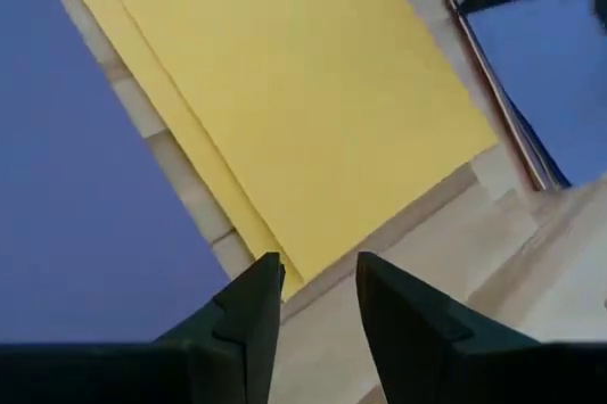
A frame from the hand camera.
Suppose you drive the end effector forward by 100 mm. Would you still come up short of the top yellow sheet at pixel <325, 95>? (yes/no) yes
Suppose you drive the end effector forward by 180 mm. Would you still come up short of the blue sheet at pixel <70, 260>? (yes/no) no
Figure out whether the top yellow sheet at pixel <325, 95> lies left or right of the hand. right
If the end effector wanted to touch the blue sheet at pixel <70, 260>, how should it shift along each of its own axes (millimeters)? left: 134 mm, down: 43 mm, forward: 88 mm
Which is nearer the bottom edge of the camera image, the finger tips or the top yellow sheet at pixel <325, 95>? the finger tips
